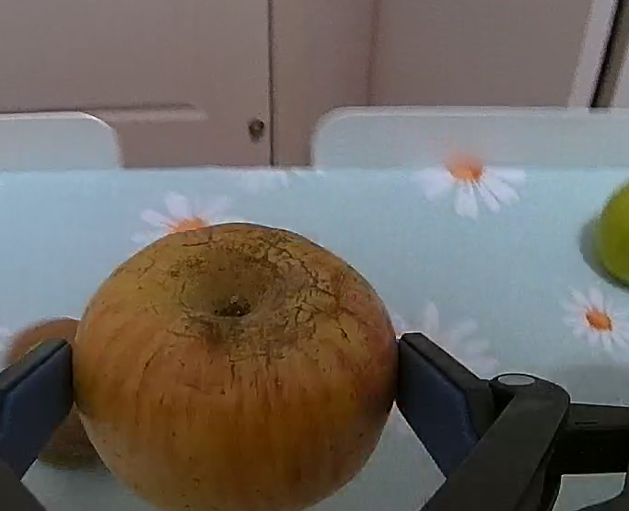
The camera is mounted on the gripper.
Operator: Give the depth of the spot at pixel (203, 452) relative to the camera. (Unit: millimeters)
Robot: 122
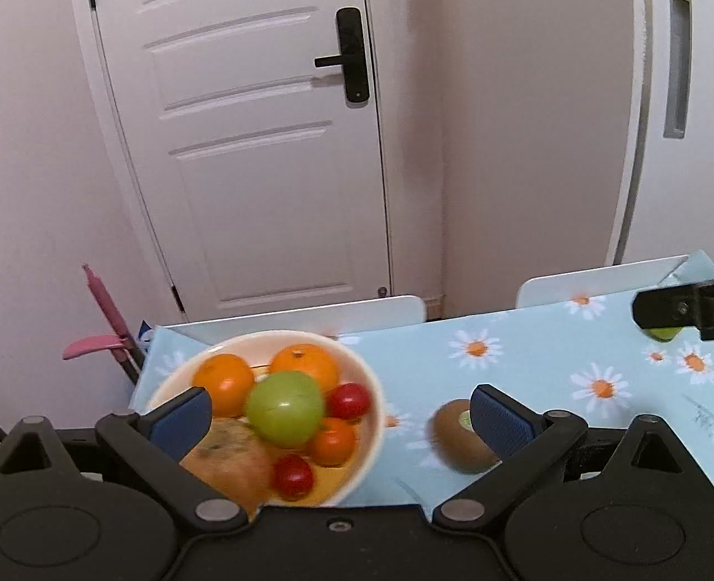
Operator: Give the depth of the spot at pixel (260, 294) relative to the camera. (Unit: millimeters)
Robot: 1461
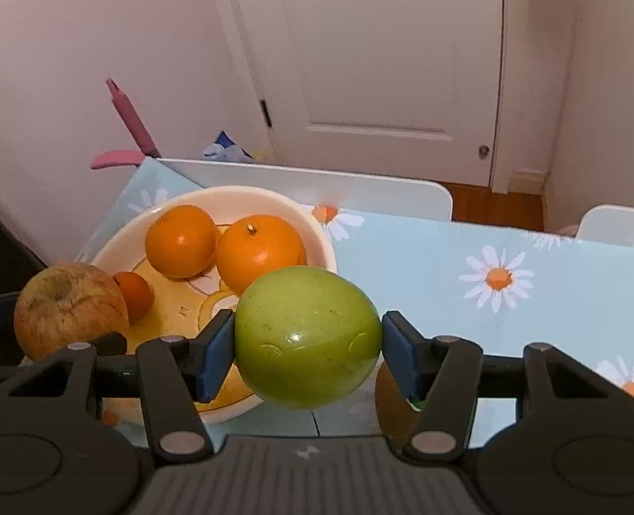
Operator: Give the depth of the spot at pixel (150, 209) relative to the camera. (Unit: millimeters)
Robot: 349
